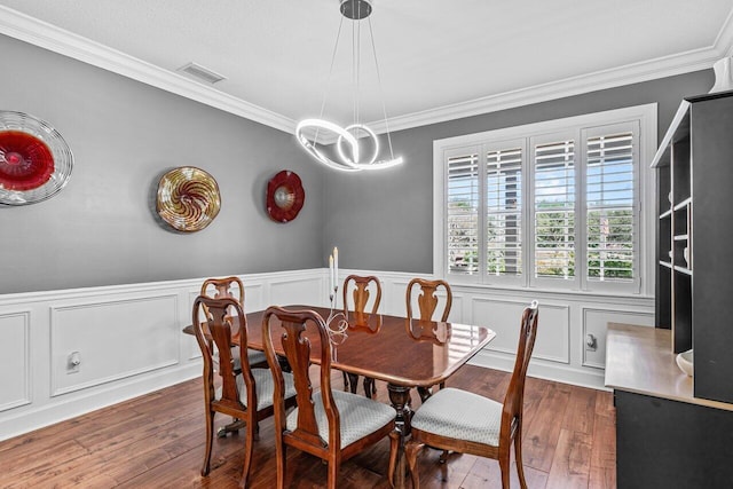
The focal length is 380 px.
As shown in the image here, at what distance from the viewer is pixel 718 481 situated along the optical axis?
61.8 inches

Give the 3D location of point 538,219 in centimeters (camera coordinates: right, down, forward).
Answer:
(164, -24, 362)

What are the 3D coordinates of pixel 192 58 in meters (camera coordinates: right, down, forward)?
(-1.39, -1.48, 3.04)

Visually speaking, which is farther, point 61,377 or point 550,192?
point 550,192

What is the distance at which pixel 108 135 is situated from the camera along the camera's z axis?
9.92ft

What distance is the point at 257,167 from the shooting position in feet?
14.0

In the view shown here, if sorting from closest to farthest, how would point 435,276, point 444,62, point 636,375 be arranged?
point 636,375 < point 444,62 < point 435,276

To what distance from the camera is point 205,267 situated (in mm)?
3715

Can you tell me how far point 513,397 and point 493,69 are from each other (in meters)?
2.68

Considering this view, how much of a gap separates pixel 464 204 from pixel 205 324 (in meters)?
2.77

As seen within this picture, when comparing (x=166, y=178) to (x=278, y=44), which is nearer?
(x=278, y=44)

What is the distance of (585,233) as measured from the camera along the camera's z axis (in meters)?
3.39

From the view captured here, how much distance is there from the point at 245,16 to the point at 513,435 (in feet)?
9.44

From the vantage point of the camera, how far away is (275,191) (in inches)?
172

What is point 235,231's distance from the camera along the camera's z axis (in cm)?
400

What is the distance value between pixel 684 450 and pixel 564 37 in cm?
259

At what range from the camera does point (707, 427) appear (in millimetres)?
1584

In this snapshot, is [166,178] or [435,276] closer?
[166,178]

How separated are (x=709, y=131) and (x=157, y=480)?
123 inches

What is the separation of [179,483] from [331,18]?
2893mm

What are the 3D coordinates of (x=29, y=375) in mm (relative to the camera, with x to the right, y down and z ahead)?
(-2307, 893, 2604)

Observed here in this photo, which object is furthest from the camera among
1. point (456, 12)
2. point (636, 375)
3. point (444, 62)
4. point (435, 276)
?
point (435, 276)

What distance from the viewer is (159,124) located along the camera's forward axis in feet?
11.1
